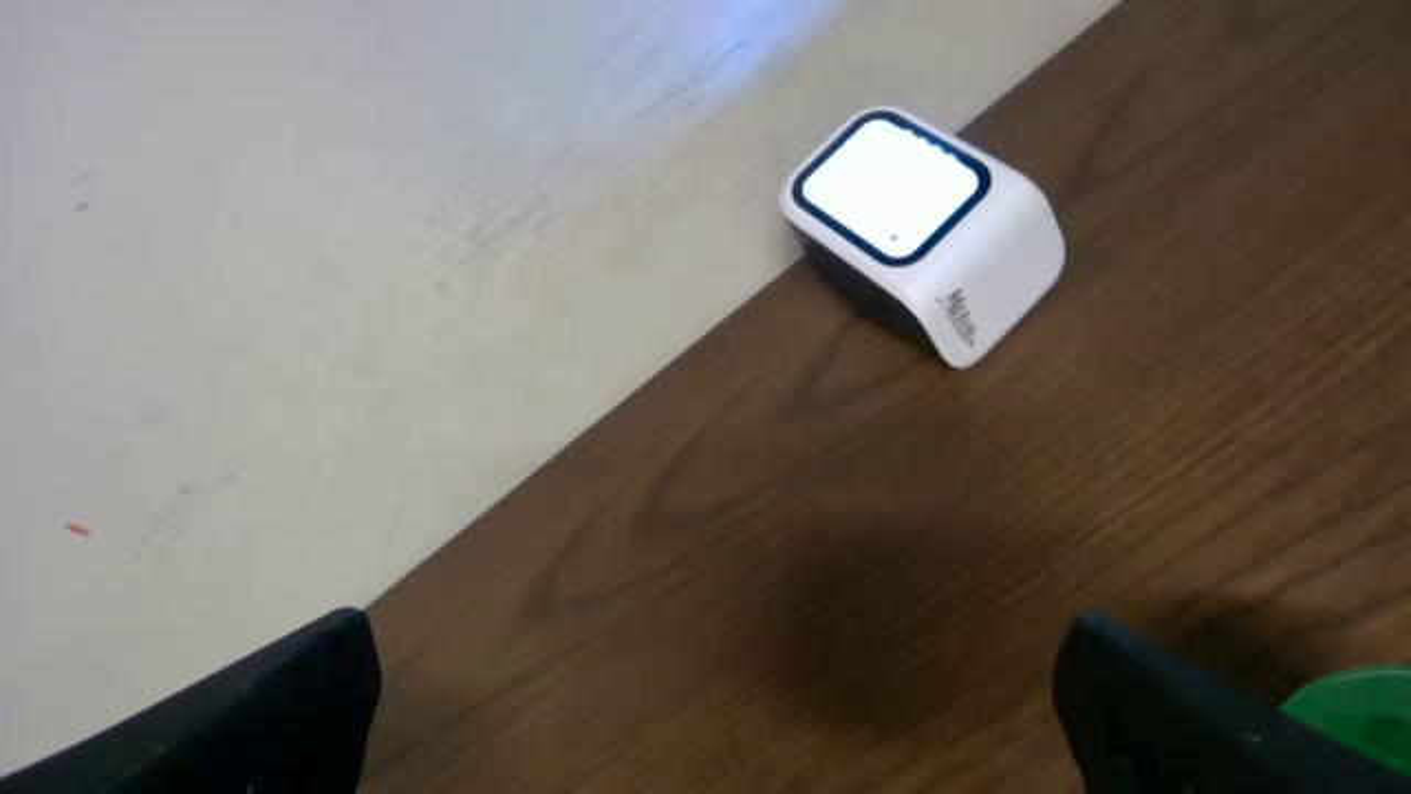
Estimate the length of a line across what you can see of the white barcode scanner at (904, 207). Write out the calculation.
Real size ≈ 13.6 cm
Edges: (831, 138), (1021, 316)
Apparent size = √((1021 − 831)² + (316 − 138)²) = 260 px
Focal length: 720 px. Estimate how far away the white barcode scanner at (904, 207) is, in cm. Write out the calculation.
Distance = focal length × real size / apparent size = 720 × 13.6 / 260 = 37.7 cm
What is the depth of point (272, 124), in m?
0.325
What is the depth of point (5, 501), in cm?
36.8
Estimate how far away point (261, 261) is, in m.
0.354
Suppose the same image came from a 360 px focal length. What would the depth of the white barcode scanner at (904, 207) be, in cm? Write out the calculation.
Distance = focal length × real size / apparent size = 360 × 13.6 / 260 = 18.8 cm
